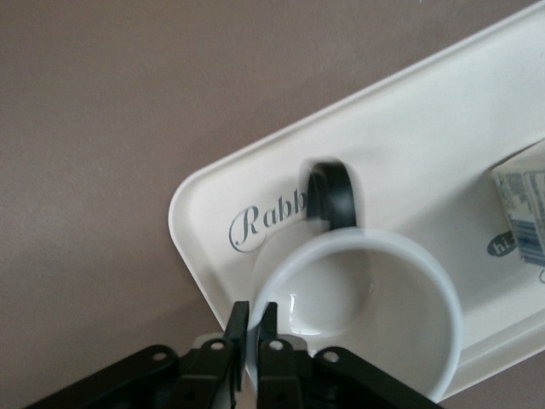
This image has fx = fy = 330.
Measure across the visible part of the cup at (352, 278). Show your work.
Actual span ~ 11.5 cm
Endpoints: (254, 269), (454, 288)
Span in the image = sqrt((454 - 254)**2 + (288 - 269)**2) = 201 px
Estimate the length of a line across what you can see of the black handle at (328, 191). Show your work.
Actual span ~ 3.4 cm
Endpoints: (326, 162), (332, 229)
Span in the image = sqrt((332 - 326)**2 + (229 - 162)**2) = 67 px
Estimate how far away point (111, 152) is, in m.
0.209
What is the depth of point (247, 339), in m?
0.139
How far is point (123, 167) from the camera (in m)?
0.210
